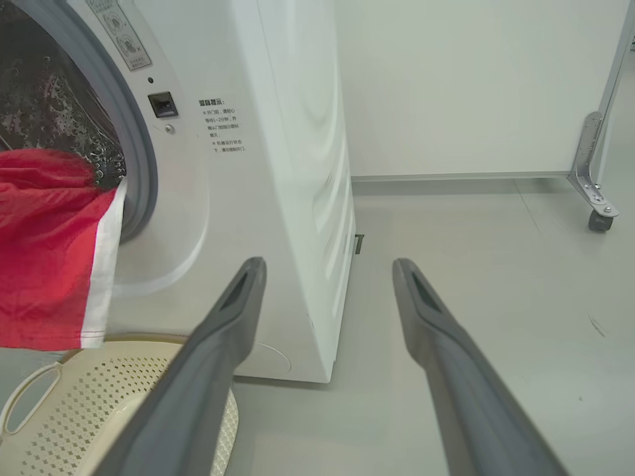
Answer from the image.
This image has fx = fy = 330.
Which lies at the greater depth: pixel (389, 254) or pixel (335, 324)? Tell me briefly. Out of pixel (389, 254) and pixel (335, 324), the one further from the camera is pixel (389, 254).
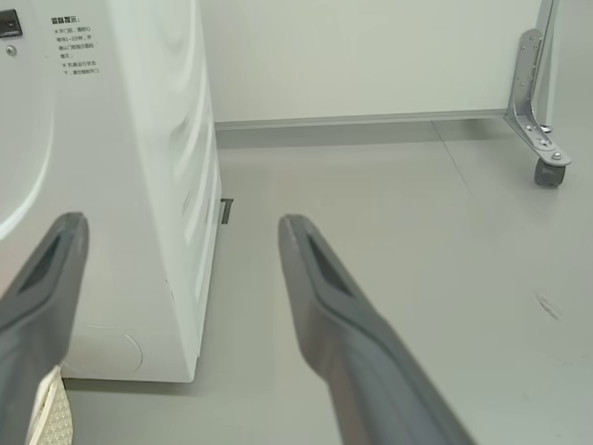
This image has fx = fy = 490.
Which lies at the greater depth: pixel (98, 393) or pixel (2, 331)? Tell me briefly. Out of pixel (98, 393) and pixel (2, 331), the one further from the camera is pixel (98, 393).
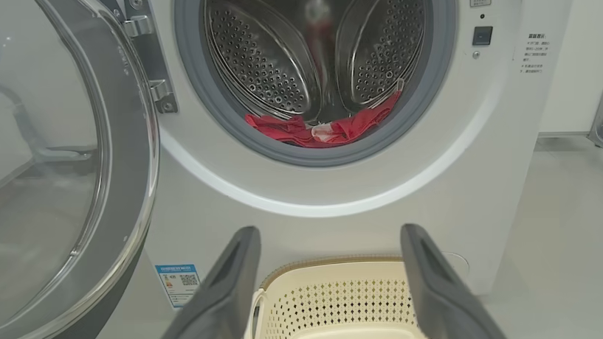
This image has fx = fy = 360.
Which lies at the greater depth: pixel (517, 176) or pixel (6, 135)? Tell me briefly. Out of pixel (517, 176) and pixel (6, 135), the one further from the camera is pixel (517, 176).
